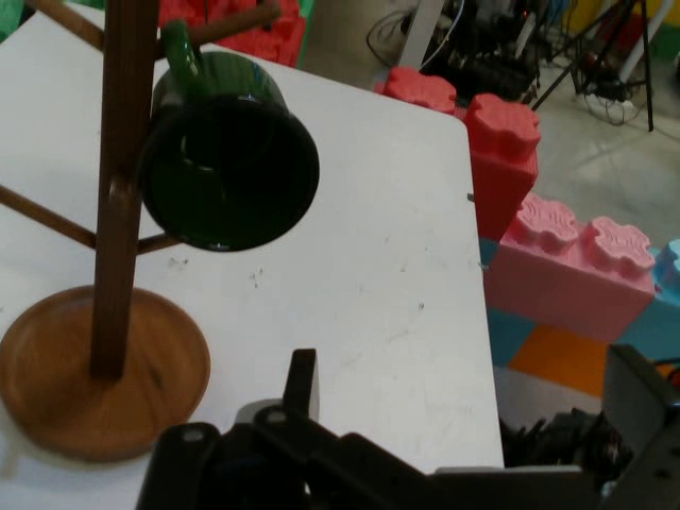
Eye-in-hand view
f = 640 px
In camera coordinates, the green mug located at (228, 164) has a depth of 0.40 meters.
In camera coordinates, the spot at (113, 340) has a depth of 0.44 meters.
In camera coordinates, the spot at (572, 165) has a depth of 2.19 meters.
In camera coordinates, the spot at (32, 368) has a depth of 0.47 meters.
